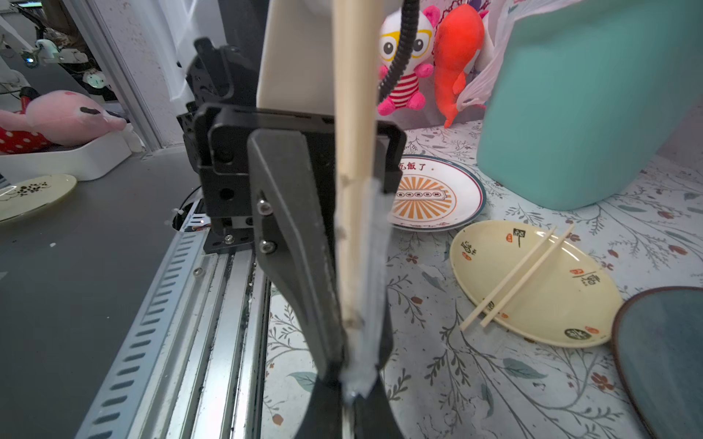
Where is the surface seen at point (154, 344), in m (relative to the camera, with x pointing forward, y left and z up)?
(0.236, 0.187, -0.117)

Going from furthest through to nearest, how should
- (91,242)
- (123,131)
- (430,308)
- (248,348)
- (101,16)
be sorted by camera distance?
(123,131), (101,16), (91,242), (430,308), (248,348)

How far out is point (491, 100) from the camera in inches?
14.99

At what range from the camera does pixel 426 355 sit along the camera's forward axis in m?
0.22

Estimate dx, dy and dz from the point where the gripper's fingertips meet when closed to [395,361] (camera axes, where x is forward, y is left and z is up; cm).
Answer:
(12.1, -4.1, -7.0)

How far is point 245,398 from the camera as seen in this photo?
20.2 cm

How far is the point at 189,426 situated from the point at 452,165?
0.45m

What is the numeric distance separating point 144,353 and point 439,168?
0.45 m

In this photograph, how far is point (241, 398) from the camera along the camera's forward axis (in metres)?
0.20

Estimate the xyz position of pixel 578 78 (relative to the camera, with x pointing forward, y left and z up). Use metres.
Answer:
(0.270, -0.254, 0.141)

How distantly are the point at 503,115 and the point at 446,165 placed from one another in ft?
0.34

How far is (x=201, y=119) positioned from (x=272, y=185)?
1.84 inches

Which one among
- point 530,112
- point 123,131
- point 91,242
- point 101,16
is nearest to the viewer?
point 530,112

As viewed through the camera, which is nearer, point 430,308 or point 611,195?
point 430,308

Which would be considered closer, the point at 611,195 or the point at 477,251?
the point at 477,251

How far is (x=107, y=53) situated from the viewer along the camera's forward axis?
1.572 feet

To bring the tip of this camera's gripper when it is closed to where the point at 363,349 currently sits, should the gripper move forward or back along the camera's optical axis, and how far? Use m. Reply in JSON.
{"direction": "back", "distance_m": 0.023}

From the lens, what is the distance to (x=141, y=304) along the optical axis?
271 mm

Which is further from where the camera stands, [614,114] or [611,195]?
[611,195]

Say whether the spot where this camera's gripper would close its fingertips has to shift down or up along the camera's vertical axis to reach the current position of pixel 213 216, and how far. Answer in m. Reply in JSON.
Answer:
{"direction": "up", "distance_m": 0.050}

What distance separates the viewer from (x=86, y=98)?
478mm

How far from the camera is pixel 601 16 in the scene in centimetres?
23.7

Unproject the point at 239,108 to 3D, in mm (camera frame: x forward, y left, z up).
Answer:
(107, 47, 43)

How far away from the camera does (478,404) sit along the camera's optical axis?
0.621 feet

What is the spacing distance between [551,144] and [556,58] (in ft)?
0.30

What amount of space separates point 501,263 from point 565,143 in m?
0.17

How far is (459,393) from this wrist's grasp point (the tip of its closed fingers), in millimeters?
156
